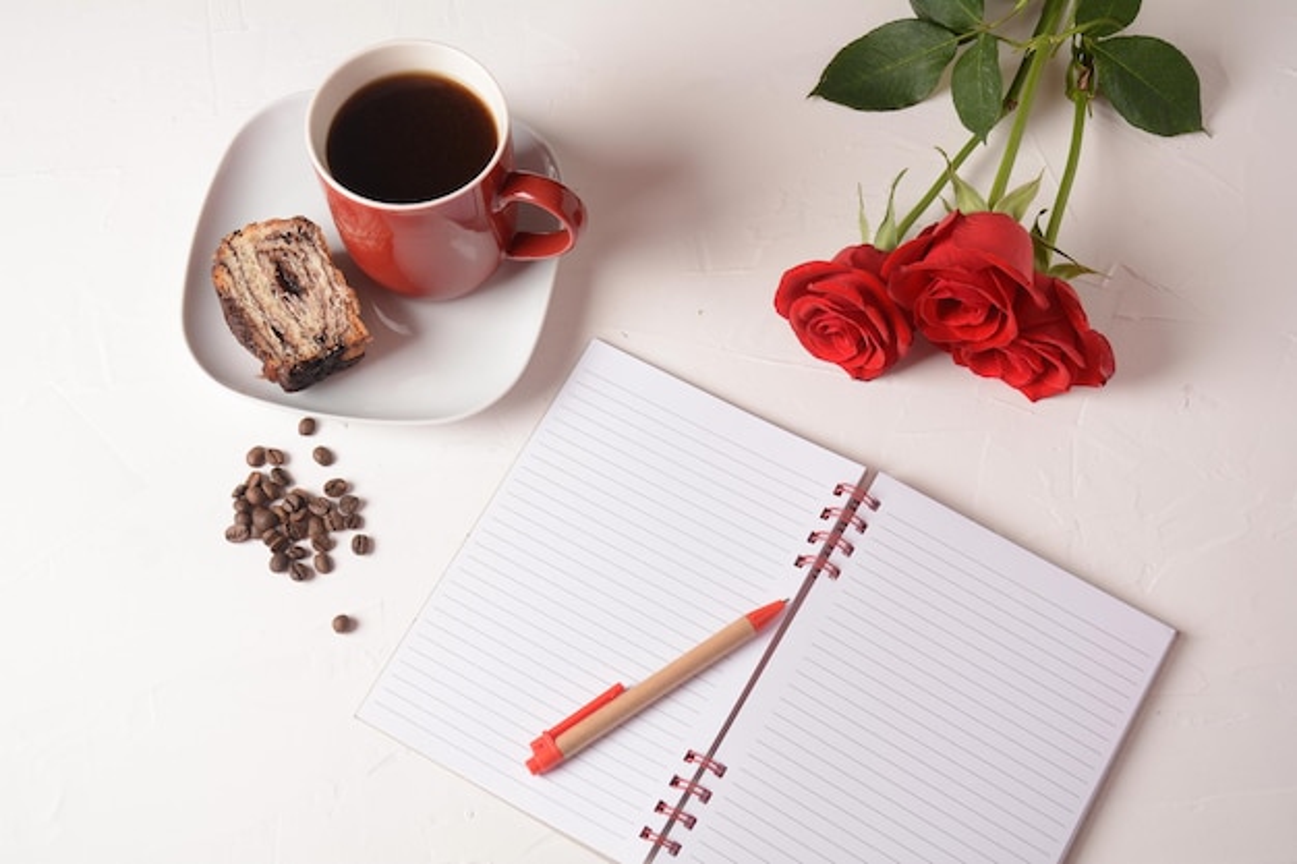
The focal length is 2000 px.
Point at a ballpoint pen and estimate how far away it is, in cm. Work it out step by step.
Position in the image: (643, 693)
Endpoints: (527, 763), (786, 601)
Apparent span = √((786 - 527)² + (763 - 601)²) = 305 px
Physical span ≈ 13.4 cm
Depth = focal length × physical span / apparent span = 2000 × 13.4 / 305 = 87.9 cm
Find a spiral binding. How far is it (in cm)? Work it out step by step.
Position in the image: (806, 560)
Endpoints: (657, 846), (865, 481)
Apparent span = √((865 - 657)² + (846 - 481)²) = 420 px
Physical span ≈ 19.1 cm
Depth = focal length × physical span / apparent span = 2000 × 19.1 / 420 = 91.0 cm
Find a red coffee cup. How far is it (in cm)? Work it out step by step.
Position in the image: (427, 170)
Endpoints: (338, 67), (523, 260)
Apparent span = √((523 - 338)² + (260 - 67)²) = 267 px
Physical span ≈ 11.8 cm
Depth = focal length × physical span / apparent span = 2000 × 11.8 / 267 = 88.4 cm
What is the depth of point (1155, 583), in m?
0.91
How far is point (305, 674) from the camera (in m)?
0.90
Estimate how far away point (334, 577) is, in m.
0.91
